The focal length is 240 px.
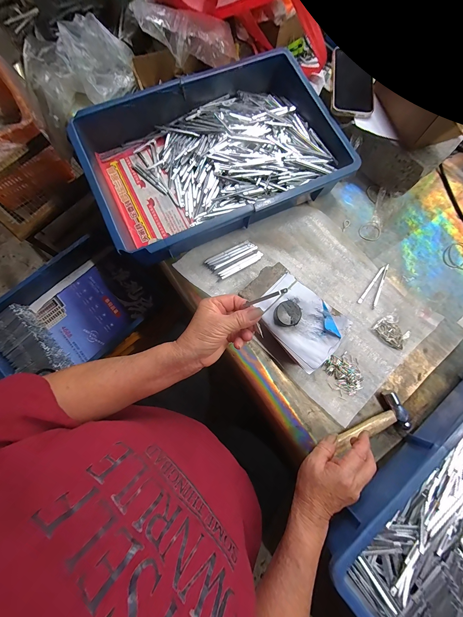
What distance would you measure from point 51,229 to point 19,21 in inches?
22.65

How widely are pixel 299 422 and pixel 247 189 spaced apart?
411 mm

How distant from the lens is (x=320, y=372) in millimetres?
403

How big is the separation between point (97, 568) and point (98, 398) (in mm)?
155

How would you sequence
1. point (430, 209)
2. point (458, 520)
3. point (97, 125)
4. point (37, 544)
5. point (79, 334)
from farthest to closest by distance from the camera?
1. point (79, 334)
2. point (430, 209)
3. point (97, 125)
4. point (458, 520)
5. point (37, 544)

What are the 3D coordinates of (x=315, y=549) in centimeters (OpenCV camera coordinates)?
(10.1, 28.9, 28.3)

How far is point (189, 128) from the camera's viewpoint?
1.487 feet

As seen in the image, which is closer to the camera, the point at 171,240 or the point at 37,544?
the point at 37,544

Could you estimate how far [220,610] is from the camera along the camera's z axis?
17.5 centimetres

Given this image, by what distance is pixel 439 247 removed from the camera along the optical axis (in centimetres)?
44.8

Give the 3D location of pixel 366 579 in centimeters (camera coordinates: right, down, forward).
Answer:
(17.7, 35.6, 31.0)

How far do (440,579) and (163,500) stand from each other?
1.253ft

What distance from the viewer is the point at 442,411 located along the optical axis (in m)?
0.371

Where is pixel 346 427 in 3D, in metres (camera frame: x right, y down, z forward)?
(0.186, 0.192, 0.381)

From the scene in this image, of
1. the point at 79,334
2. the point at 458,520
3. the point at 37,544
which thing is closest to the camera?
the point at 37,544

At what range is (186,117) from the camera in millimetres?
455

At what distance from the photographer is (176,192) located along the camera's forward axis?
44.9 cm

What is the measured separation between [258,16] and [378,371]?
0.714 m

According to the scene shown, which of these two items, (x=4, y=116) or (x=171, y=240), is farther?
(x=4, y=116)

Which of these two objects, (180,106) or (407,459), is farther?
(180,106)

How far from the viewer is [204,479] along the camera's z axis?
10.53 inches

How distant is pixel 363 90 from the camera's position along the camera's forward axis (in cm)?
40.7

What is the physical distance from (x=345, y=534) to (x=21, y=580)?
0.346 m
